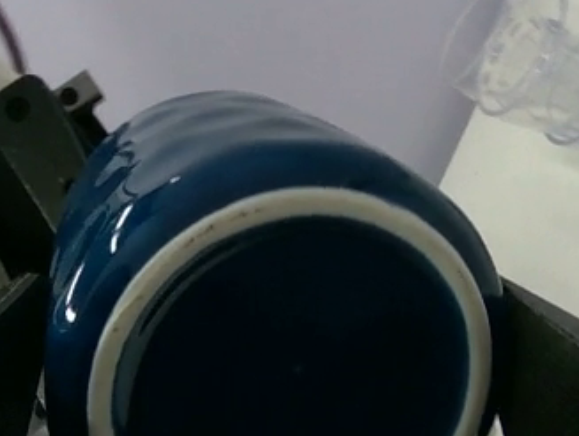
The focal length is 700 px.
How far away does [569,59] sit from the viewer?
0.374 meters

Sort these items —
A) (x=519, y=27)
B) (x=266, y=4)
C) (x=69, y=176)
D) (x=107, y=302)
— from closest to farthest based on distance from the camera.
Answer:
(x=107, y=302), (x=69, y=176), (x=519, y=27), (x=266, y=4)

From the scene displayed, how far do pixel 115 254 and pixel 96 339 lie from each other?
13 millimetres

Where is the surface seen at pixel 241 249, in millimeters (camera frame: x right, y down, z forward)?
(-7, 4, 103)

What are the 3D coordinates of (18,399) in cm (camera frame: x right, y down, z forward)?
(-4.7, 3.1, 12.0)

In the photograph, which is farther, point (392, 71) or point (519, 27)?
point (392, 71)

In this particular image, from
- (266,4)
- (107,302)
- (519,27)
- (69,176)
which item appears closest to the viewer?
(107,302)

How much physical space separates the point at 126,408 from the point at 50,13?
29.94 inches

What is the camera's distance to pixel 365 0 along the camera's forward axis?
0.802m

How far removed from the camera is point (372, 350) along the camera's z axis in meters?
0.113

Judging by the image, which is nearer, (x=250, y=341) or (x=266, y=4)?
(x=250, y=341)

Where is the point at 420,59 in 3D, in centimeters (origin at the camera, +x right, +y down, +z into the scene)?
(15.6, -18.9, 82.7)

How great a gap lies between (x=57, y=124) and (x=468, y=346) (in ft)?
0.467

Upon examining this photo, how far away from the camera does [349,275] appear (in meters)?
0.109

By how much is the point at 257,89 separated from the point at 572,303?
1.471 feet

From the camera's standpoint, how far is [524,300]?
0.122 meters

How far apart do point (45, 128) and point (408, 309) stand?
13.8 cm

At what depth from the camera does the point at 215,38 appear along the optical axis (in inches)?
31.45

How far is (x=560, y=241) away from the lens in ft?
1.800

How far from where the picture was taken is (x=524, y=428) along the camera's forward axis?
0.119 metres

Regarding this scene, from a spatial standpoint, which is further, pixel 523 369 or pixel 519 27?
pixel 519 27

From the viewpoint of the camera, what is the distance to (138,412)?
0.105 meters
